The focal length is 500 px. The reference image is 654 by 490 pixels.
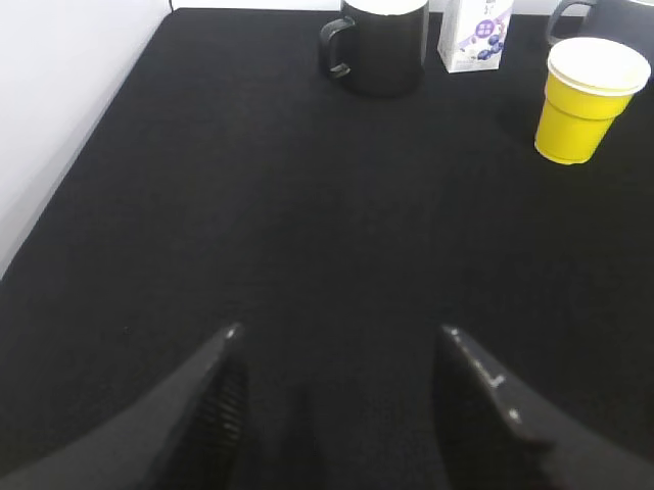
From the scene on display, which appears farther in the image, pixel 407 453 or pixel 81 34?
pixel 81 34

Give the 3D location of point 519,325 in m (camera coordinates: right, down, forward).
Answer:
(0.121, 0.061, 0.319)

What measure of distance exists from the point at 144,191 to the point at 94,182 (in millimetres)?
45

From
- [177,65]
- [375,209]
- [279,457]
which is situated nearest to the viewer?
[279,457]

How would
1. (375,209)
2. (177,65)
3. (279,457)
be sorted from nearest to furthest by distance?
(279,457) < (375,209) < (177,65)

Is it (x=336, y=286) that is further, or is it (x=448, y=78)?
(x=448, y=78)

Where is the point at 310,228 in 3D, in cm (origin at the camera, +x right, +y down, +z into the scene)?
(-1.3, 0.0, 37.8)

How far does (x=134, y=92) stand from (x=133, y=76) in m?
0.032

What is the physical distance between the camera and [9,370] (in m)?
0.303

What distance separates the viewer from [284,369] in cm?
30.1

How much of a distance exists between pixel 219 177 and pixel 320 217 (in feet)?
0.319

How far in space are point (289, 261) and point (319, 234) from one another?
3.3 centimetres

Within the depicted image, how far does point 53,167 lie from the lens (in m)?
0.466

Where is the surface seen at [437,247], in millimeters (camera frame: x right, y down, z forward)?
(80, 14, 363)

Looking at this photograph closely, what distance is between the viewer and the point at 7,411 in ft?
0.939

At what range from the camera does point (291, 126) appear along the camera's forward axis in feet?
1.524

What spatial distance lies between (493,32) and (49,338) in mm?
470

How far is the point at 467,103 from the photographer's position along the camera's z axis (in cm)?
48.6

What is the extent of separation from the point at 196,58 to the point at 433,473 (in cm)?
46.9

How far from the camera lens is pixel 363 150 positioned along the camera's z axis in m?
0.439

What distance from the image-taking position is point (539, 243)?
364 millimetres

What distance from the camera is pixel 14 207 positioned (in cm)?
42.5
